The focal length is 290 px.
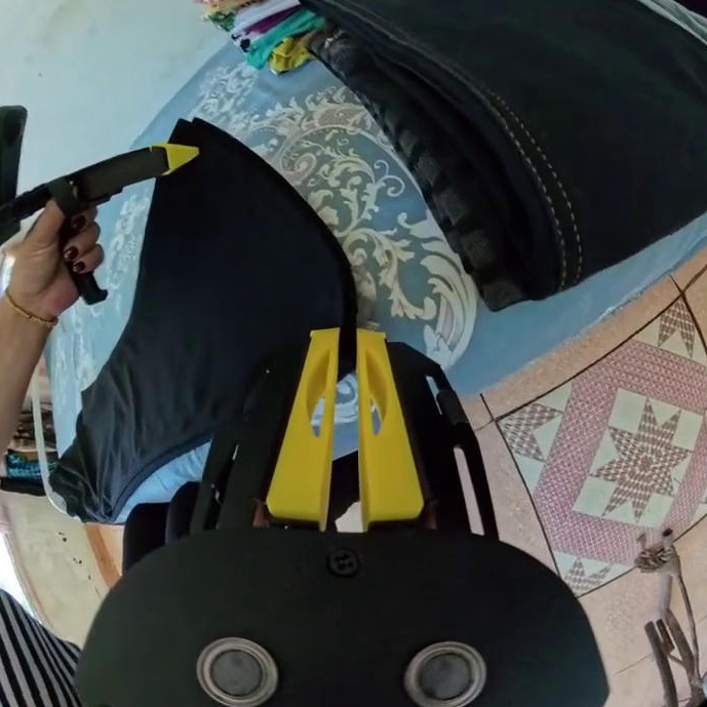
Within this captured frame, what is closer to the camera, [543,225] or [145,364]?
[543,225]

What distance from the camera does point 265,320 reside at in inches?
11.57

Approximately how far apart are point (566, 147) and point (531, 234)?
0.04 metres

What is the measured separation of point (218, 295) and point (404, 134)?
279 mm

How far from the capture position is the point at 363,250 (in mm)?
258

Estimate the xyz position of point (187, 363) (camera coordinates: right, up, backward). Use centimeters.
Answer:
(-22.7, -1.5, -35.3)

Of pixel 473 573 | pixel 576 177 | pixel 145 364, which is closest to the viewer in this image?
pixel 473 573

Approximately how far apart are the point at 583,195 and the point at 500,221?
0.156 ft

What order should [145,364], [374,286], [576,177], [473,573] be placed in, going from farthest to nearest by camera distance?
[145,364], [374,286], [576,177], [473,573]

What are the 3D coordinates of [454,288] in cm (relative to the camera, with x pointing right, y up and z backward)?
(8.1, 5.1, -21.9)

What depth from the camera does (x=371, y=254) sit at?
254 mm

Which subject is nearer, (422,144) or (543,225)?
(543,225)

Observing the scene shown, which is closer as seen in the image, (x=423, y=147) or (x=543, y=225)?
(x=543, y=225)

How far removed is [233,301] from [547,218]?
1.034 ft

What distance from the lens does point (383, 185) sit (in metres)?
0.25

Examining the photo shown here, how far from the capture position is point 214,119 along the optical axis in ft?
1.39

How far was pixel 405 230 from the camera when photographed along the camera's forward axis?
24.2 cm

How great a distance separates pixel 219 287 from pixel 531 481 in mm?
925

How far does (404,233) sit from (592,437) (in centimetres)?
83.8

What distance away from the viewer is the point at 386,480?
0.07 meters

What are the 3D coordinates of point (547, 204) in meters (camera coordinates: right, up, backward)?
(0.074, 0.055, -0.085)

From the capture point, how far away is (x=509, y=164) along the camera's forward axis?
0.09m

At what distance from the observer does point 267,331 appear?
0.956 feet
